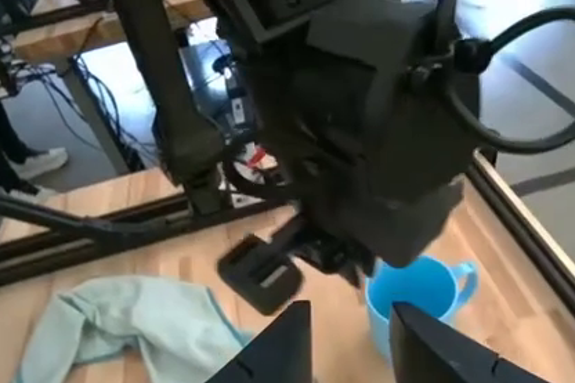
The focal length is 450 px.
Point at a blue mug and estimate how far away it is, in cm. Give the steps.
Location: (420, 285)
Edge pixels: (370, 321), (472, 263)
Size in pixels = √((472 - 370)² + (321 - 263)²) = 117 px
Real size ≈ 11.8 cm
Depth = focal length × real size / size in pixels = 450 × 11.8 / 117 = 45.4 cm
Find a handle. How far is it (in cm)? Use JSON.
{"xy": [463, 270], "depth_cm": 43.9}
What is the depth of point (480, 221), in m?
0.583
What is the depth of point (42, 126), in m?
2.622
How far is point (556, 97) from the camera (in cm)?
229.3
